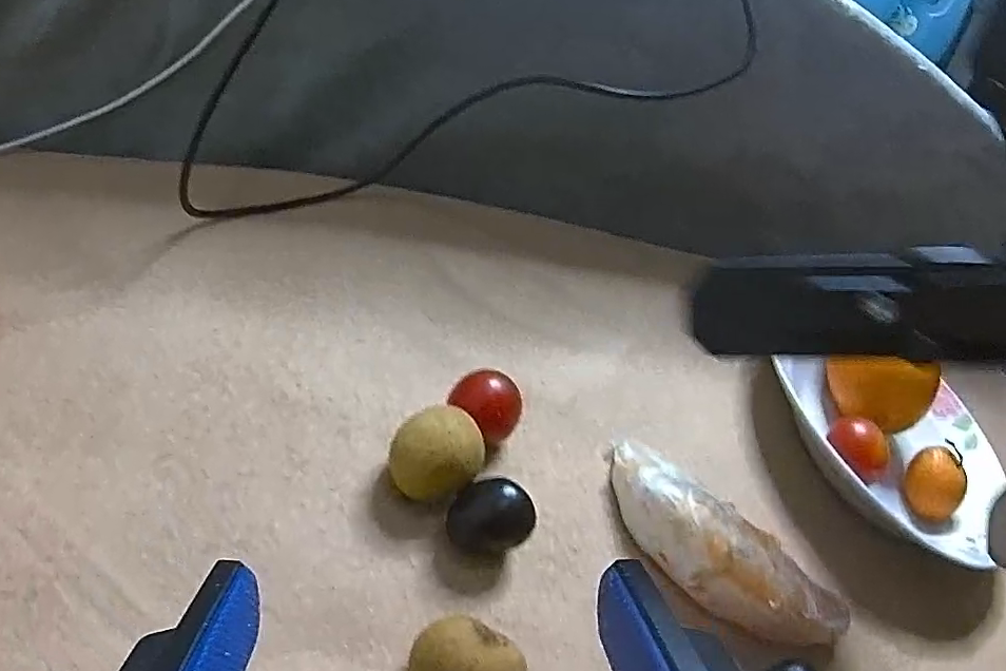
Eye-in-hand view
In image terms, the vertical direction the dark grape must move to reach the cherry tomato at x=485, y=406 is up.
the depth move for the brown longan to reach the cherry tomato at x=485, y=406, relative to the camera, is farther
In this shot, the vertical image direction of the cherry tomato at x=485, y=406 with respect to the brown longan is up.
